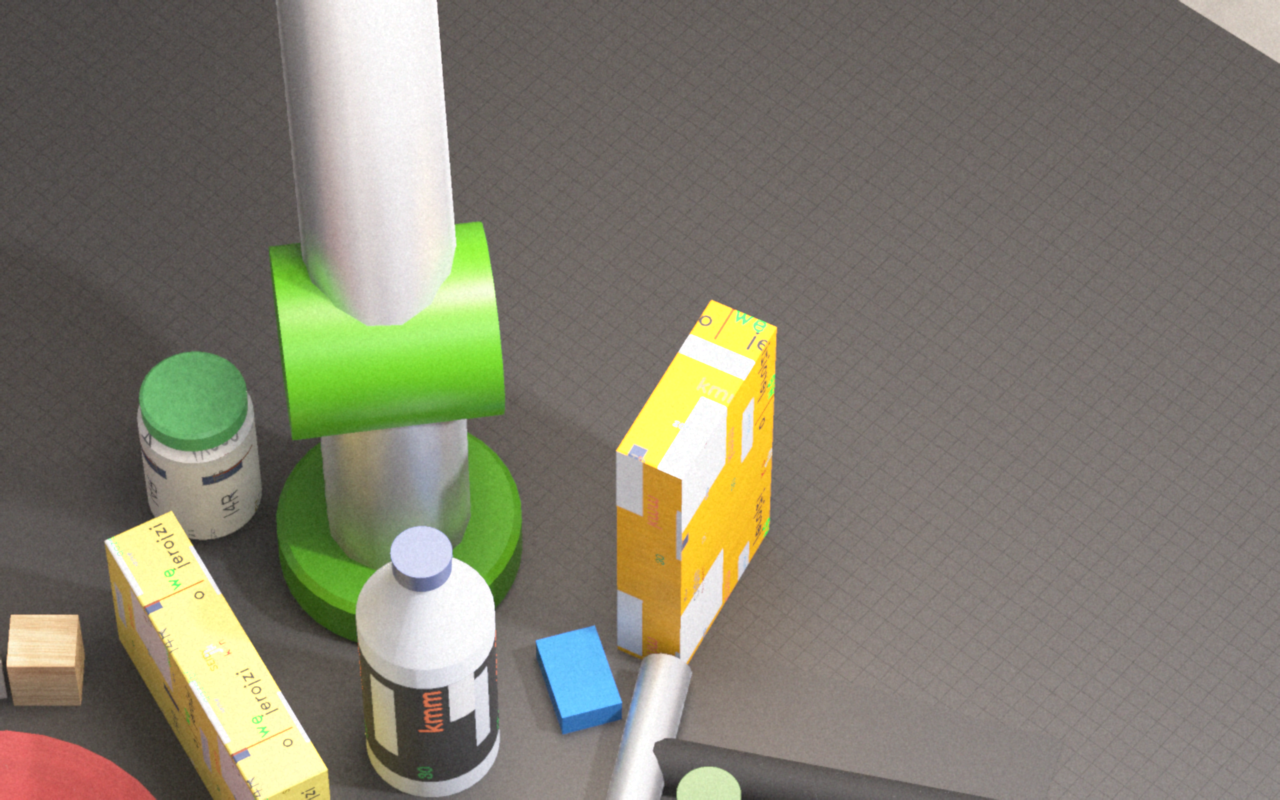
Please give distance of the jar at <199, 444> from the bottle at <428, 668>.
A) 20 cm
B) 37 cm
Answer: A
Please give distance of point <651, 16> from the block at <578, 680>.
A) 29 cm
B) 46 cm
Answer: B
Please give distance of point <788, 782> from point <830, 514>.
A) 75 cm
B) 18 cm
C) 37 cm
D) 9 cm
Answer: B
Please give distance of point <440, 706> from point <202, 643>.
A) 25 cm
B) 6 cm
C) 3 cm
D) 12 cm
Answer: D
